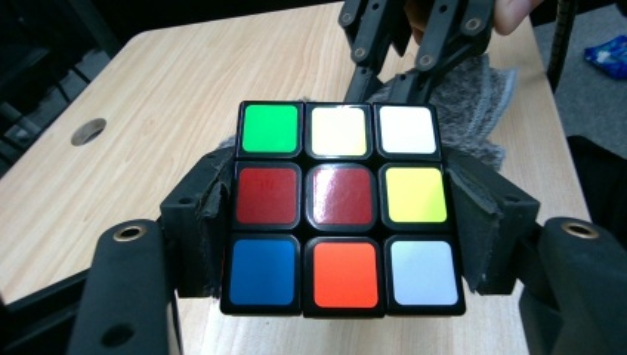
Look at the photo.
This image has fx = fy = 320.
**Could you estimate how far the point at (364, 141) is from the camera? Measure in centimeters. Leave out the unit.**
9.1

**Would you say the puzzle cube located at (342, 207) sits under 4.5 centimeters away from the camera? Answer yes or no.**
no

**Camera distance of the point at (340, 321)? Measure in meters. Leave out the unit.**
0.202

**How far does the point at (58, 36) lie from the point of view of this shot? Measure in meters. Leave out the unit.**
1.869

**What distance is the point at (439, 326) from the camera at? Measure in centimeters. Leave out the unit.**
18.7

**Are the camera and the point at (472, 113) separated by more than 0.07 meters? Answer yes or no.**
yes

